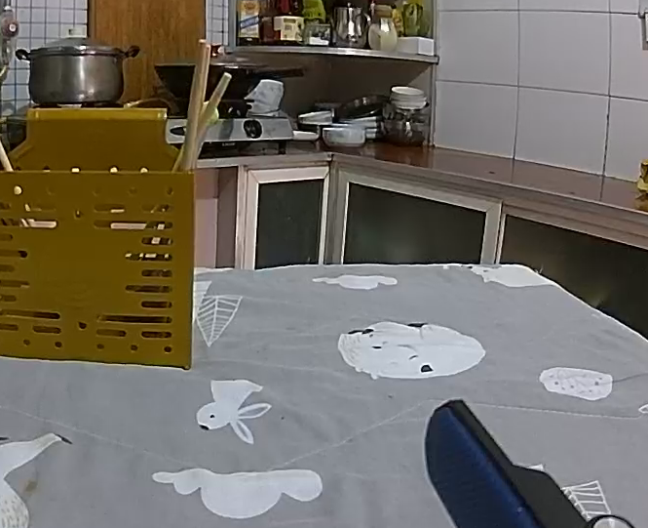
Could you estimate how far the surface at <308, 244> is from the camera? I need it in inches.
Roughly 68.5in.
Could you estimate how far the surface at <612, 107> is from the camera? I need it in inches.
Roughly 64.7in.
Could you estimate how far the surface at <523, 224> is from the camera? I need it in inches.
Roughly 52.9in.
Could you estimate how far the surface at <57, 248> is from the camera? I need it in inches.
Roughly 14.0in.
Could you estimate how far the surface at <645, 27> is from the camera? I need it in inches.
Roughly 59.2in.
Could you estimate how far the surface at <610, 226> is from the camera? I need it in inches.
Roughly 45.7in.
